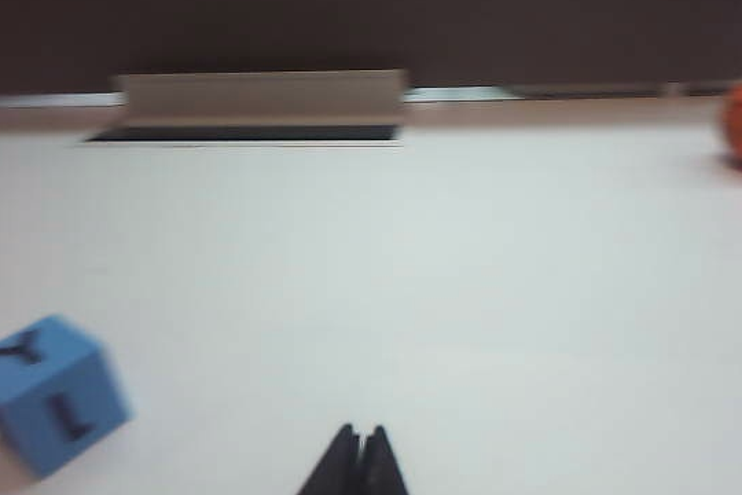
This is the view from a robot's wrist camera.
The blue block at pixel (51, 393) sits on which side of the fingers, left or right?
Left
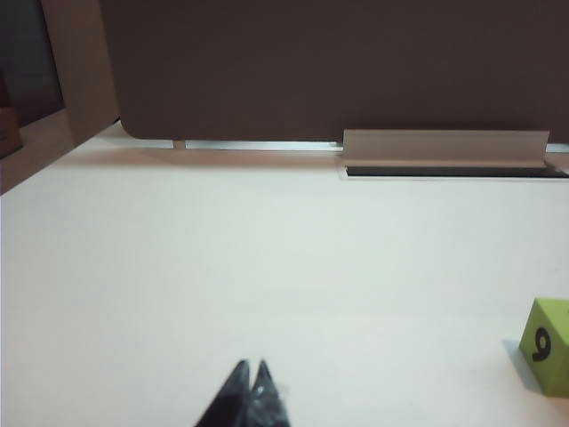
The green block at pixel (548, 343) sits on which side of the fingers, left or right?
Right
